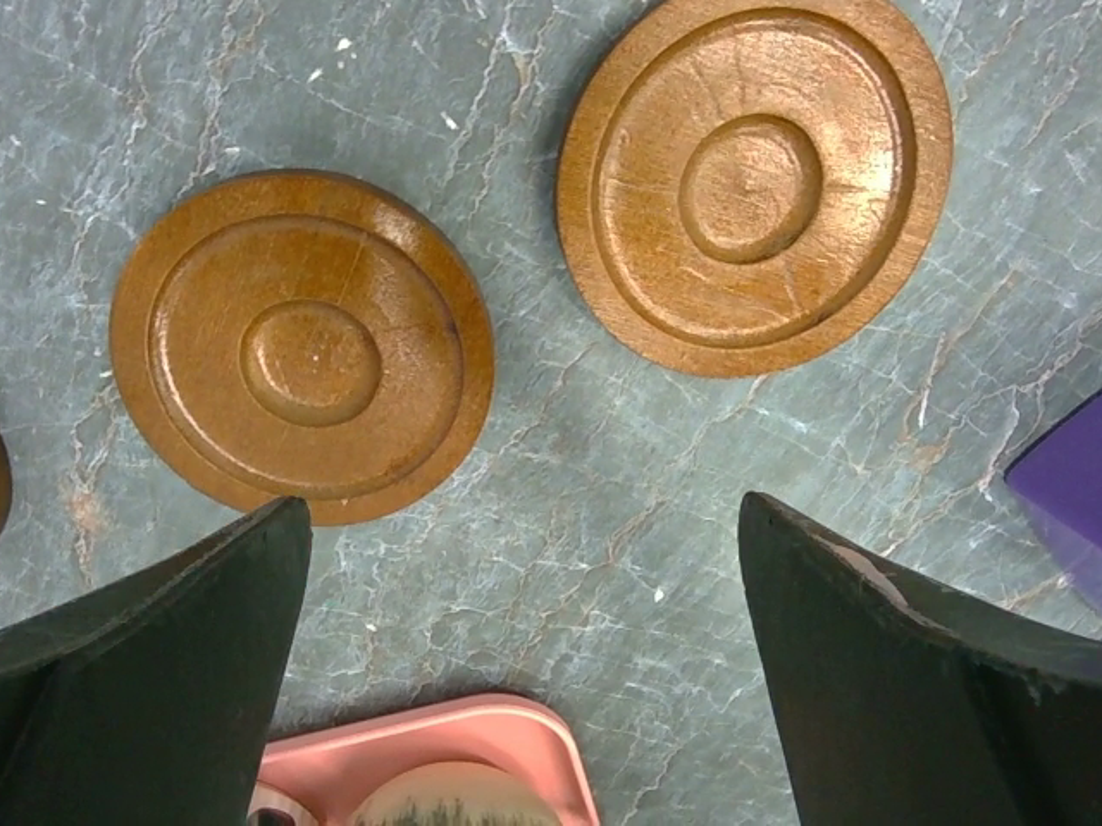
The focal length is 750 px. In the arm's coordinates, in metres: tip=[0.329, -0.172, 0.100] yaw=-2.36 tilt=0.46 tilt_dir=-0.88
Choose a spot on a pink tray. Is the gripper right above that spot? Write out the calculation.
Pink tray: at (328, 766)
Where the gripper would land: (508, 357)
Gap right in the image ≈ -0.075 m
Gap up in the image ≈ -0.172 m
Image right, in the arm's axes = (cos(yaw), sin(yaw)) = (cos(-2.36), sin(-2.36)) = (-0.710, -0.704)
Image up, in the arm's axes = (-sin(yaw), cos(yaw)) = (0.704, -0.710)
Move = gap right × image right + gap up × image up = -0.075 × (-0.710, -0.704) + (-0.172) × (0.704, -0.710) = (-0.068, 0.175) m
New position = tip + move = (0.329, -0.172) + (-0.068, 0.175) = (0.261, 0.003) m
Length of the move = √((-0.068)² + 0.175²) = 0.188 m
Lined up (within 0.02 m)? 0.188 ≥ 0.02, so no
